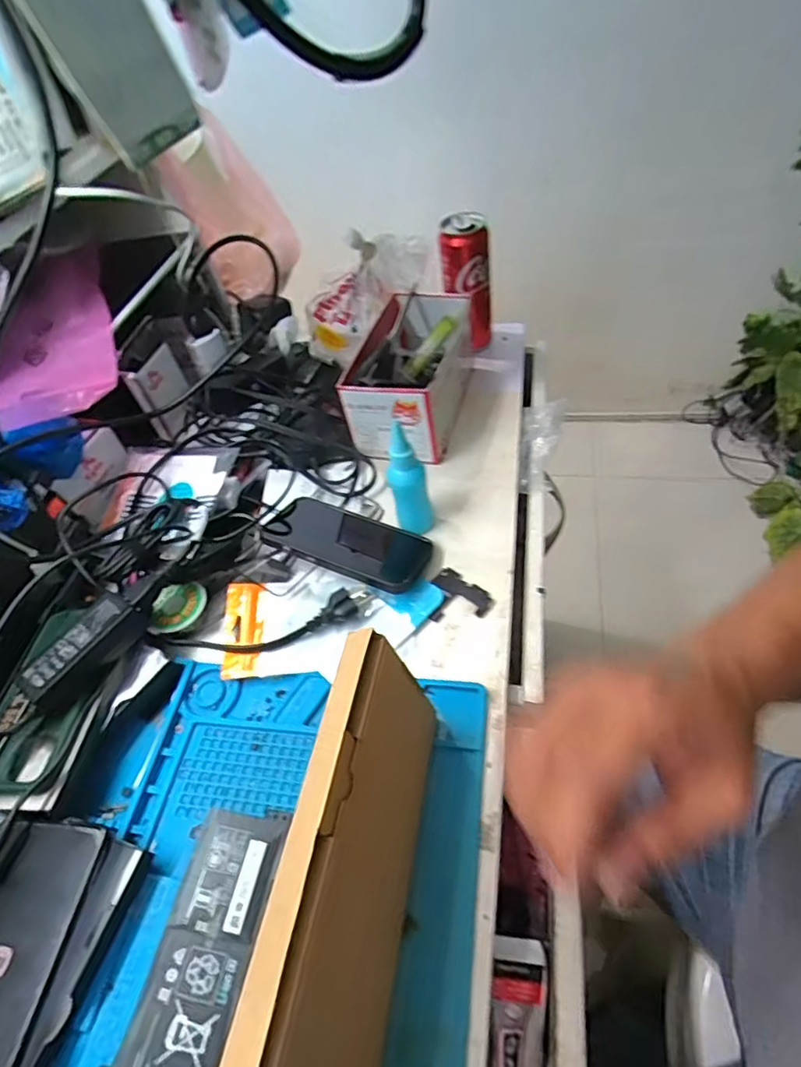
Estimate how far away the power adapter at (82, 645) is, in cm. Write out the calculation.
Edges: (29, 702), (132, 605)
Actual size ≈ 11.2 cm
Size in pixels = √((132 - 29)² + (702 - 605)²) = 141 px
Focal length ≈ 560 px
Distance from the camera = focal length · actual size / size in pixels = 560 · 11.2 / 141 = 44.5 cm
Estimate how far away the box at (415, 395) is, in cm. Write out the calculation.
Edges: (422, 293), (423, 462)
Actual size ≈ 18.5 cm
Size in pixels = √((423 - 422)² + (462 - 293)²) = 169 px
Distance from the camera = focal length · actual size / size in pixels = 560 · 18.5 / 169 = 61.3 cm
